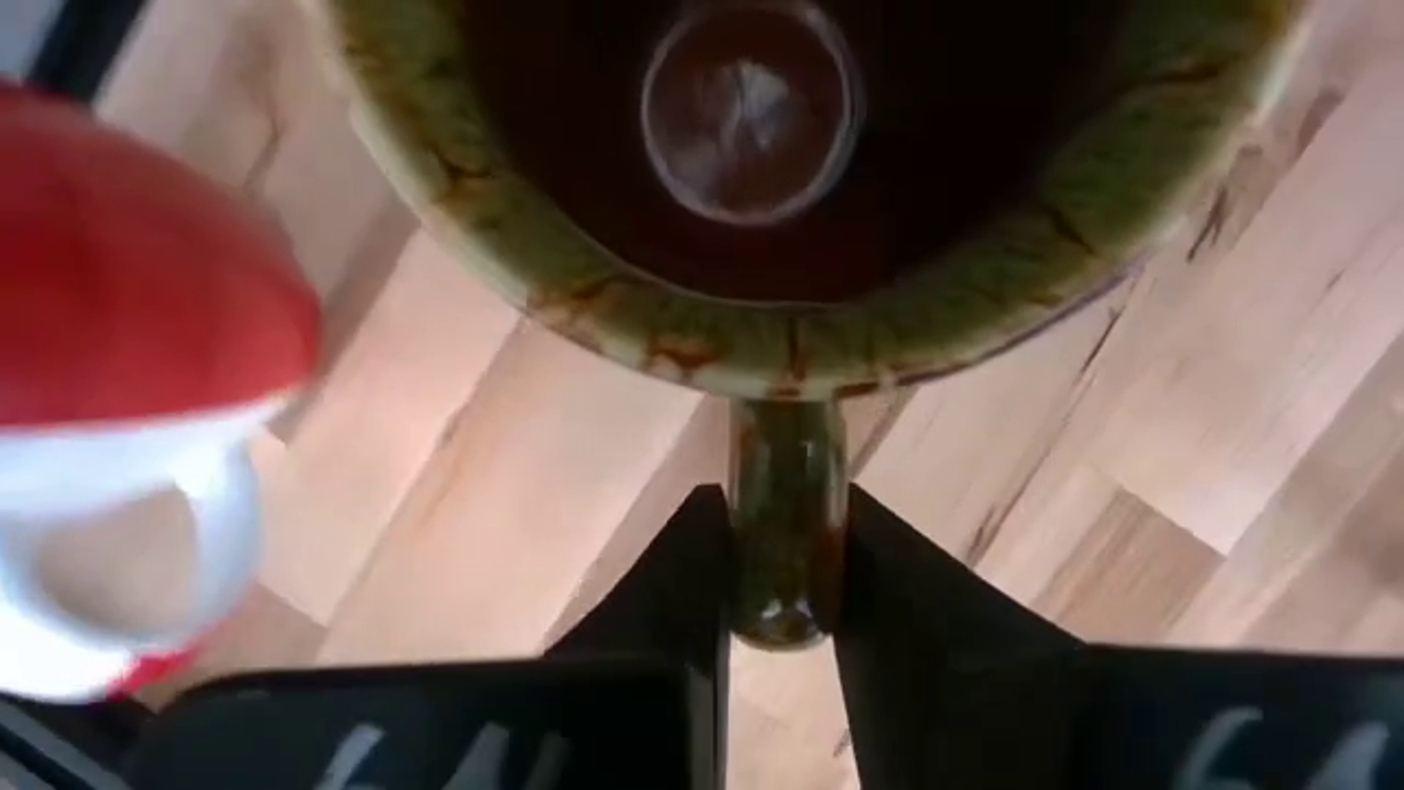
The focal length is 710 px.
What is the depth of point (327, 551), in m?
0.199
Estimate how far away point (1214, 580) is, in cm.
18.3
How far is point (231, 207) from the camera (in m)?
0.169
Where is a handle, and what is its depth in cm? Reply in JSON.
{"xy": [784, 516], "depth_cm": 8.6}
